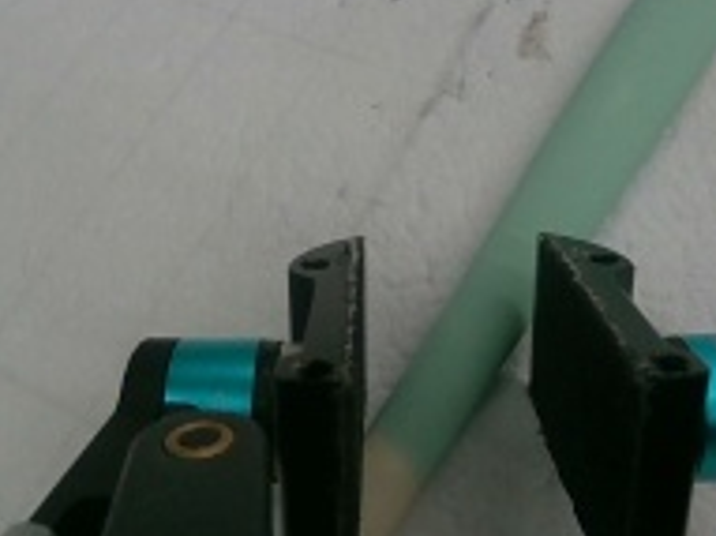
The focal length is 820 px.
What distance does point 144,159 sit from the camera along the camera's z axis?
0.13 metres

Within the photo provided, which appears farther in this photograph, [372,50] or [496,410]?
[372,50]

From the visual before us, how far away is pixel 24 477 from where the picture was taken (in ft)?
0.36

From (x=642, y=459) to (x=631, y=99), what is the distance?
0.07 metres

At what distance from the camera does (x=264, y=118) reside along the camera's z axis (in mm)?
132

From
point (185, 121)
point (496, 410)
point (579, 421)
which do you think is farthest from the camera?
point (185, 121)

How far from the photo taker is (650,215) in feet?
0.39

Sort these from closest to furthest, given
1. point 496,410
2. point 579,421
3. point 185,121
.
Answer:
point 579,421 → point 496,410 → point 185,121

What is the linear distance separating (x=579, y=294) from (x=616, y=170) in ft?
0.15

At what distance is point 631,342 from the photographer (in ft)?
0.24

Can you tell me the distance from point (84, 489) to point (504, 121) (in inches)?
3.39

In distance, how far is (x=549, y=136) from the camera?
123 millimetres

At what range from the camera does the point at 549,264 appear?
0.09 meters

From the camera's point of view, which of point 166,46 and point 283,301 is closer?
point 283,301

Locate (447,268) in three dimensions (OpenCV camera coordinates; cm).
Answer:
(1.3, 0.0, 11.8)

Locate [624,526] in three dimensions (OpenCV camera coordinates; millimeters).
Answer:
(24, 23, 73)

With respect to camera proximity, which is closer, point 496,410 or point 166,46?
point 496,410

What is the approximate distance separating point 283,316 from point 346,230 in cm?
1.6

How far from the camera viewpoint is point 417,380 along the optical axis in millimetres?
109

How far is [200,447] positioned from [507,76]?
3.49 inches

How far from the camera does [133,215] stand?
125 mm

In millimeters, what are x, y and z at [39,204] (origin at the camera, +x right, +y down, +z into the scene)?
(-50, -10, 128)
